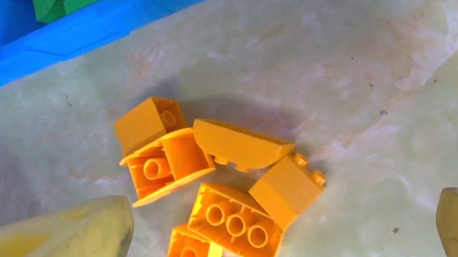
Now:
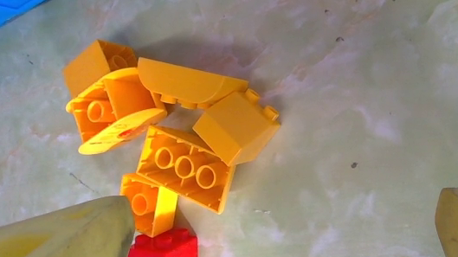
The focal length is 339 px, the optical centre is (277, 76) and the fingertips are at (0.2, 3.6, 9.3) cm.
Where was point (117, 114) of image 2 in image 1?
[175, 174]
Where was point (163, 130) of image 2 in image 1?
[214, 188]
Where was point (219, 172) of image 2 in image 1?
[271, 233]
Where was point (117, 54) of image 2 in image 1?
[166, 108]
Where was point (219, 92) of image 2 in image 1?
[275, 159]
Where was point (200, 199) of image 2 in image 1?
out of view
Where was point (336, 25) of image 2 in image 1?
[380, 99]
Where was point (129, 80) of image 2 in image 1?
[184, 140]
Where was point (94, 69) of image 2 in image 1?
[149, 126]
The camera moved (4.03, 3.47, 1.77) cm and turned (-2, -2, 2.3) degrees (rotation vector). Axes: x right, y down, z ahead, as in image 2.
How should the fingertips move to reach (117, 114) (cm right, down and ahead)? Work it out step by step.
Match in image 1: (175, 174)
Lens distortion: small
Corrected for the turn = (175, 174) rotated by (2, 2, -2.3) degrees = (192, 164)
Disparity in x = 192 - 117 = 75 px
Pixels from centre = 192 - 277 = -85 px
Depth = (focal length × move right - pixels from centre × move ahead) / disparity = (339 × 4.03 - (-85) × 1.77) / 75 = (1366.17 - (-150.45)) / 75 = 1516.62 / 75 = 20.2 cm
Right of the camera = (x - centre x) × depth / focal length = (117 - 277) × 20.2 / 339 = -9.5 cm
Down from the camera = (y - centre y) × depth / focal length = (114 - 76) × 20.2 / 339 = 2.3 cm
Offset = (right, down, depth) - fingertips = (-9.5, 2.3, 20.2) - (0.2, 3.6, 9.3) = (-9.7, -1.3, 10.9) cm
Would closing now pinch that exact spot? no
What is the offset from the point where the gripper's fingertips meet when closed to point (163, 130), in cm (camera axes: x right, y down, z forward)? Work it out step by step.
Match in image 1: (214, 188)
Lens distortion: small
Corrected for the turn = (214, 188) rotated by (2, 2, -2.3) degrees = (231, 177)
Disparity in x = 231 - 163 = 68 px
Pixels from centre = 231 - 277 = -46 px
Depth = (focal length × move right - pixels from centre × move ahead) / disparity = (339 × 4.03 - (-46) × 1.77) / 68 = (1366.17 - (-81.42)) / 68 = 1447.59 / 68 = 21.3 cm
Right of the camera = (x - centre x) × depth / focal length = (163 - 277) × 21.3 / 339 = -7.2 cm
Down from the camera = (y - centre y) × depth / focal length = (130 - 76) × 21.3 / 339 = 3.4 cm
Offset = (right, down, depth) - fingertips = (-7.2, 3.4, 21.3) - (0.2, 3.6, 9.3) = (-7.4, -0.2, 12.0) cm
Would closing now pinch that exact spot? no
